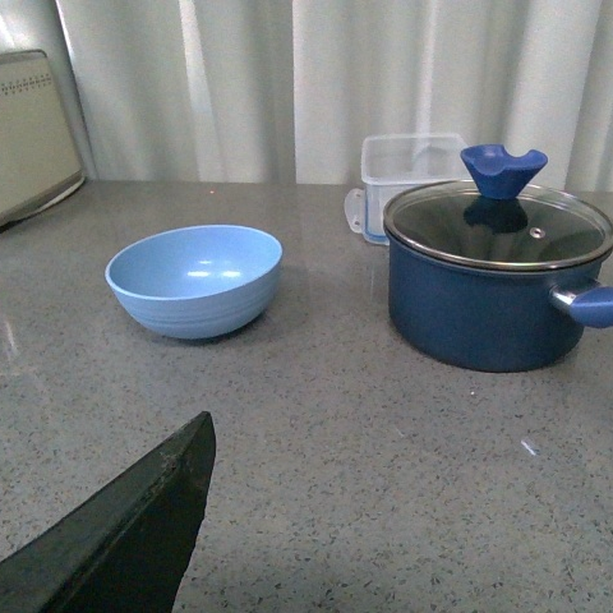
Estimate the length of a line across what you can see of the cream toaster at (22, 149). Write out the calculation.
Real span ≈ 21.0 cm
Edge pixels: (22, 50), (22, 217)
Span in pixels = 217 − 50 = 167 px
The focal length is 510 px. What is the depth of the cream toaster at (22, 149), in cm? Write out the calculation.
Depth = focal length × real span ÷ span in pixels = 510 × 21.0 ÷ 167 = 64.1 cm
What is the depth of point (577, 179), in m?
0.745
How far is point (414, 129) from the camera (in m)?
0.714
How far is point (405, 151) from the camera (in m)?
0.723
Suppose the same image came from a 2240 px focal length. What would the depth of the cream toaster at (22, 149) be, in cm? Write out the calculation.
Depth = focal length × real span ÷ span in pixels = 2240 × 21.0 ÷ 167 = 281.7 cm
